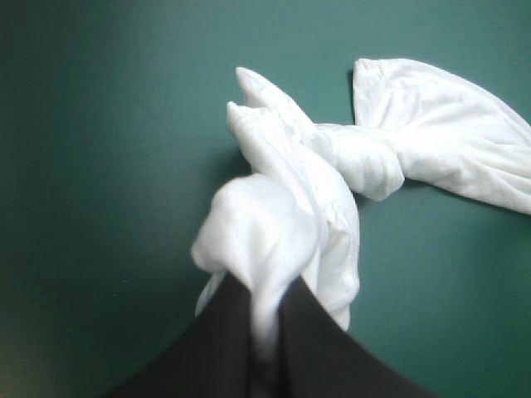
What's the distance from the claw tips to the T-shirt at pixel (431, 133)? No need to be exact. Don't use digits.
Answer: thirty-five centimetres
